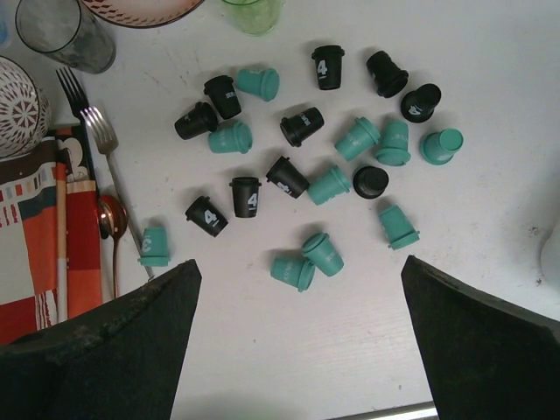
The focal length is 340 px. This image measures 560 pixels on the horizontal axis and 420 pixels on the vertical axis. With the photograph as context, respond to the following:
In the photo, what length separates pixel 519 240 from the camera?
37.2 cm

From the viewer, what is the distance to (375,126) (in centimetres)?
39.0

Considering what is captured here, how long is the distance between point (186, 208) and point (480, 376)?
370 mm

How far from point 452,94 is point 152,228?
1.224 ft

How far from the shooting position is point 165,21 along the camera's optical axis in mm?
382

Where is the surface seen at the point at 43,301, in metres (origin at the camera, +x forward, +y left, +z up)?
(0.403, 0.282, -0.107)

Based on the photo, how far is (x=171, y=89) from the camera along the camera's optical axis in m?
0.417

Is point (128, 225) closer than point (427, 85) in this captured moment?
No

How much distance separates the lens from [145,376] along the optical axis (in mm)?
95

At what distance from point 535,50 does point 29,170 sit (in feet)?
1.975

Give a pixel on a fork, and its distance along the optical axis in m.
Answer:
(102, 140), 0.423 m

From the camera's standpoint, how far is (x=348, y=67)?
0.393m

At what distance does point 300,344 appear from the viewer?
0.398m

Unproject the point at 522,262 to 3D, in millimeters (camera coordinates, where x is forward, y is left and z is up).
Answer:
(371, -266, -55)

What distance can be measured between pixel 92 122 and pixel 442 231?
439 mm

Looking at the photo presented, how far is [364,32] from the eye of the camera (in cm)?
39.2

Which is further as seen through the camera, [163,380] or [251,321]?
[251,321]

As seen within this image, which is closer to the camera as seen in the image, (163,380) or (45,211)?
(163,380)
